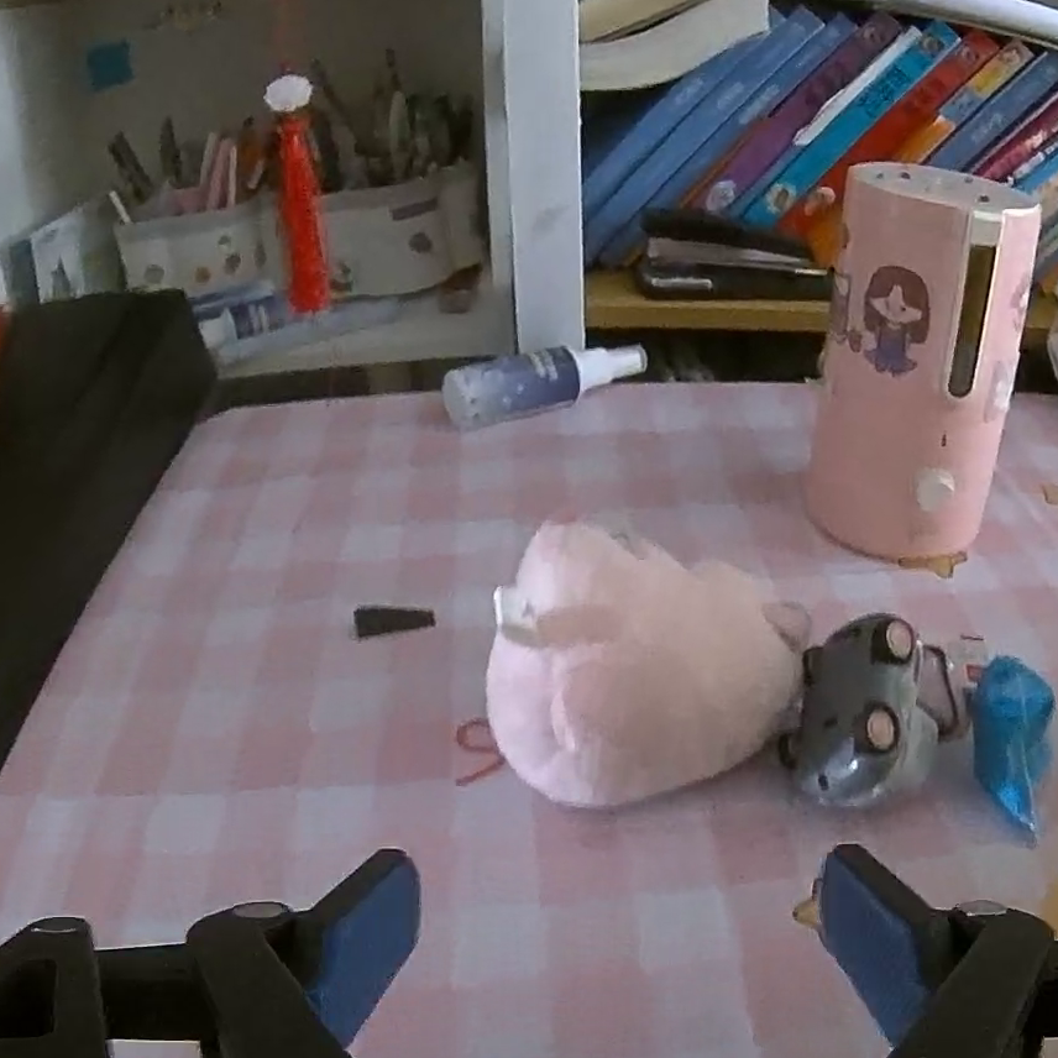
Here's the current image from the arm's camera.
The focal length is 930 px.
| the pink plush toy_width | 94 millimeters |
| depth at the pink plush toy | 256 millimeters |
| the pink cylinder distance from viewpoint | 320 millimeters |
